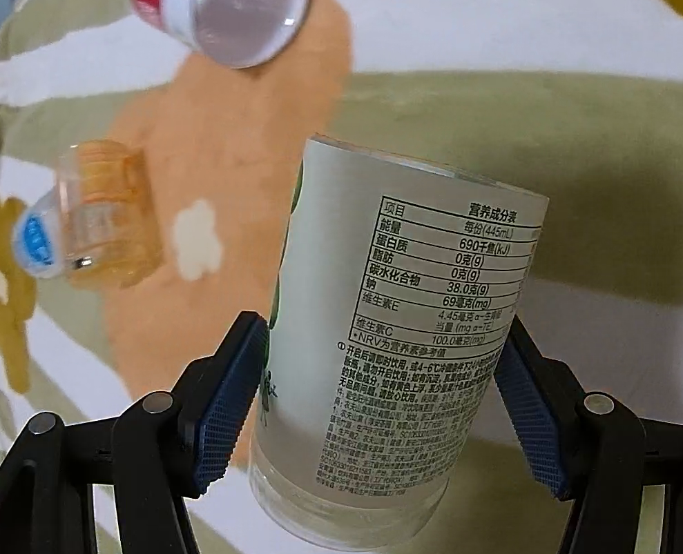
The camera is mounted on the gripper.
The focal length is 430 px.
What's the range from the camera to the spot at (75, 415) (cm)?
Somewhere near 32.5 centimetres.
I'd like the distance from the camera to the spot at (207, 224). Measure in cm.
Its depth is about 21.7 centimetres.
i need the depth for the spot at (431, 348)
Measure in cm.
Around 7.9 centimetres.
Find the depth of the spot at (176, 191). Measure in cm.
23.3 centimetres.
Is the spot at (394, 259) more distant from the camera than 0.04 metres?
yes
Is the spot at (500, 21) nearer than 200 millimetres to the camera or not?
yes
